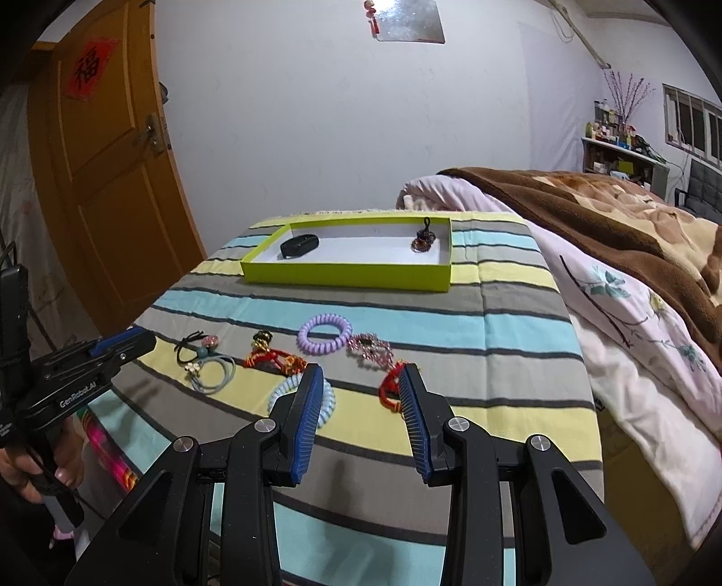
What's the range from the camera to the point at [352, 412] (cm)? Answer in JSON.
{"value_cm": 19.4}
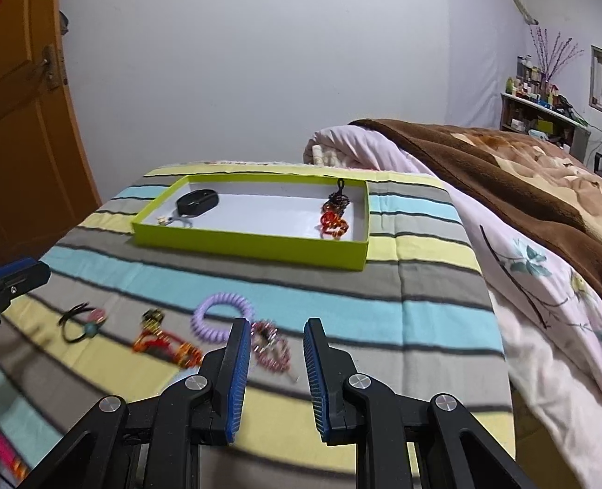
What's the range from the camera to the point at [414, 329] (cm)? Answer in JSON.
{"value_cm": 21.5}
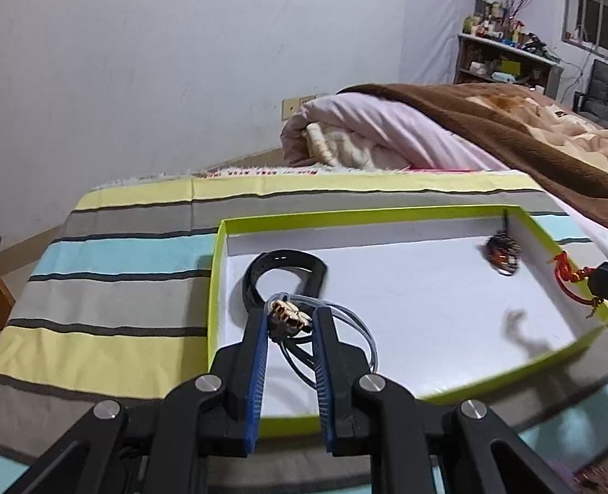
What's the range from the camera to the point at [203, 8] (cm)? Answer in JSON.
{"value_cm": 87.8}
